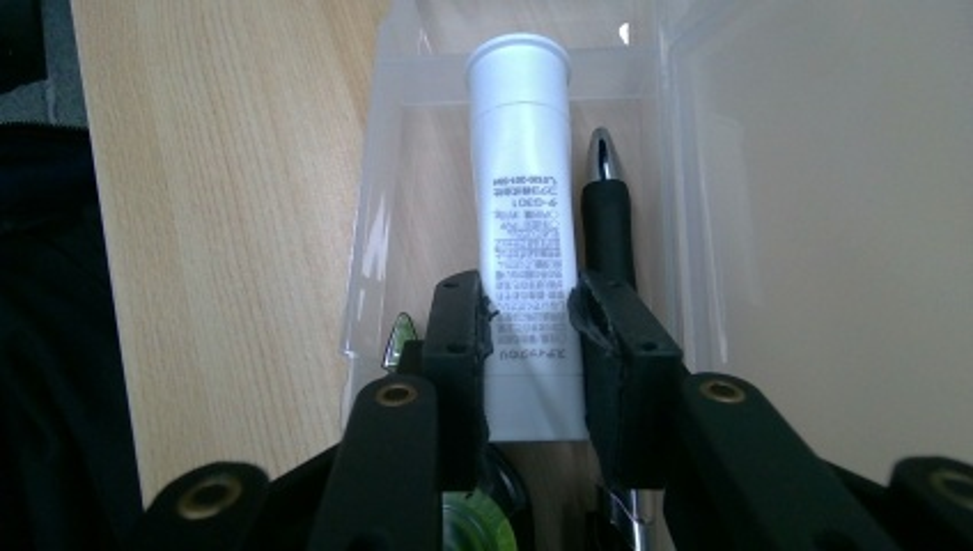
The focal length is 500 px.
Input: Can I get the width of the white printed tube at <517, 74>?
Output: 0.016 meters.
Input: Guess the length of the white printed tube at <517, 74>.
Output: 0.072 meters.
